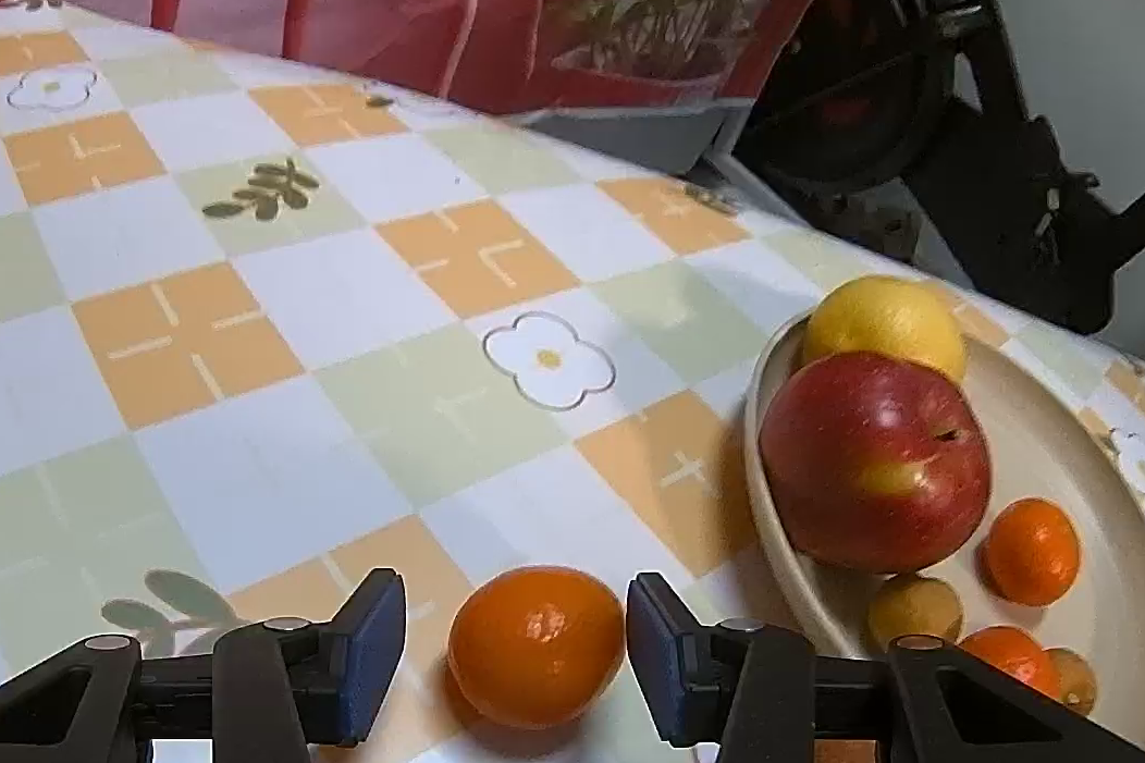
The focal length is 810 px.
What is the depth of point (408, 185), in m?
0.303
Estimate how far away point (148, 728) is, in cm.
8.7
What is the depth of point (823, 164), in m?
1.241
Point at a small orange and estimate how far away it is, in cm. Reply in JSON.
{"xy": [537, 644], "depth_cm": 15.7}
